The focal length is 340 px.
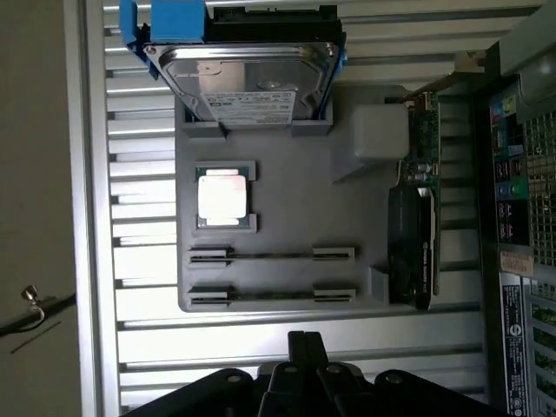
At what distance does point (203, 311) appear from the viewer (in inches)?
12.26

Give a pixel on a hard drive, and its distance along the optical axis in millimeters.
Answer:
(248, 77), 196 millimeters

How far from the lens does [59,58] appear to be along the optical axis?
47.83 inches

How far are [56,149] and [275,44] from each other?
131.9 cm

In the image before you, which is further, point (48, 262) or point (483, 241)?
point (48, 262)

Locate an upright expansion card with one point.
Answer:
(420, 216)

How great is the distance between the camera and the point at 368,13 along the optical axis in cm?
33.0

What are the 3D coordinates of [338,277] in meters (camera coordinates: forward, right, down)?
(0.312, 0.056, 0.059)

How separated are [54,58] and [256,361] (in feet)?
4.519

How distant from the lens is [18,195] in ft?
4.001

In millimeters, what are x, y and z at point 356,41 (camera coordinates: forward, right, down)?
(330, 77, -167)

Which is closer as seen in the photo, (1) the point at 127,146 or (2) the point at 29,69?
(1) the point at 127,146

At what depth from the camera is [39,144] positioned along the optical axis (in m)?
1.219

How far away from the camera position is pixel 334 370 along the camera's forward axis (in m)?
0.108

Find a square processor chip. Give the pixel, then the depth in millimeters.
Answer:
[223, 196], 301 millimeters

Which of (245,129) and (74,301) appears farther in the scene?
(74,301)

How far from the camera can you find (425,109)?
242 millimetres

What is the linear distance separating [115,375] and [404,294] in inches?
10.80

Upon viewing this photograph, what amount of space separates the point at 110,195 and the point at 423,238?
0.278 m

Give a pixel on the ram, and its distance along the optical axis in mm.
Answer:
(271, 254), 313 mm

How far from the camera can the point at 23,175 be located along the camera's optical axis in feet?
4.002

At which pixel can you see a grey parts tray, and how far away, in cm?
[295,216], 31.4 cm
